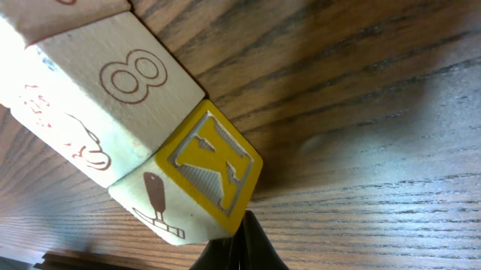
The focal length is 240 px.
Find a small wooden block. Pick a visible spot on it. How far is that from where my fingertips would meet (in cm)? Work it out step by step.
Where the fingertips would meet: at (237, 223), depth ≈ 9.5 cm
Small wooden block: at (186, 192), depth ≈ 6.2 cm
Forward = object depth − fingertip depth = 6.2 − 9.5 = -3.3 cm
Right of the fingertips ≈ -1.3 cm
Down from the fingertips ≈ -2.0 cm
Total distance = √(forward² + right² + down²) = √((-3.3)² + (-1.3)² + (-2.0)²) = 4.1 cm
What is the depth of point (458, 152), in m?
0.061
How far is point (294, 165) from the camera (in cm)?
8.3
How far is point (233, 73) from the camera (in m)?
0.069
